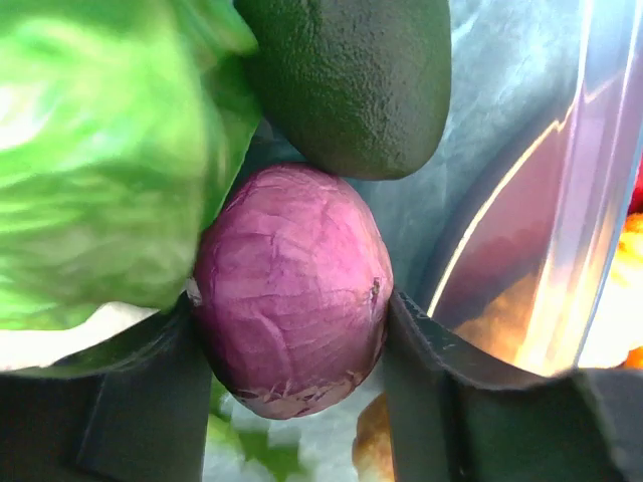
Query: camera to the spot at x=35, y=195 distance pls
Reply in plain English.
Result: The spot at x=35, y=195 sits about 6.8 centimetres away.
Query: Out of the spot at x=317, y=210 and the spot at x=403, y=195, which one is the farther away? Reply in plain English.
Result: The spot at x=403, y=195 is the farther one.
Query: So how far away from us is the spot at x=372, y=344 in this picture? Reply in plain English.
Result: I'd say 10.7 centimetres.
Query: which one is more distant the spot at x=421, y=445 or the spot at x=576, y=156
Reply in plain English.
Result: The spot at x=576, y=156 is further away.
